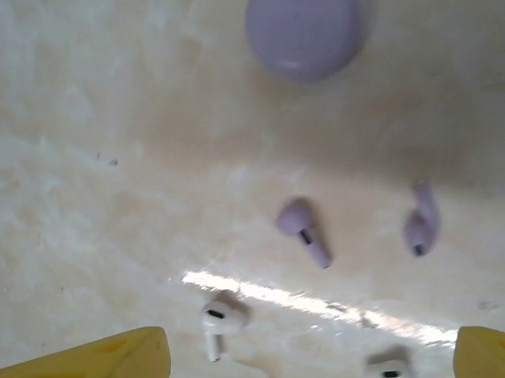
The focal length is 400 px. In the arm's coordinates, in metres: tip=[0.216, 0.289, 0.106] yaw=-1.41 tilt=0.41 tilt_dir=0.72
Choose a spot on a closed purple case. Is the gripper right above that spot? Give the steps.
Closed purple case: at (305, 18)
Where the gripper would land: (356, 249)
Error right in the image ≈ -0.019 m
Error up in the image ≈ 0.099 m
Image right, in the arm's axes = (cos(yaw), sin(yaw)) = (cos(-1.41), sin(-1.41)) = (0.160, -0.987)
Image up, in the arm's axes = (-sin(yaw), cos(yaw)) = (0.987, 0.160)
Move = error right × image right + error up × image up = -0.019 × (0.160, -0.987) + 0.099 × (0.987, 0.160) = (0.095, 0.035) m
Target = tip + move = (0.216, 0.289) + (0.095, 0.035) = (0.311, 0.324) m
Distance to move = √(0.095² + 0.035²) = 0.101 m
Lined up (within 0.02 m)? 0.101 ≥ 0.02, so no
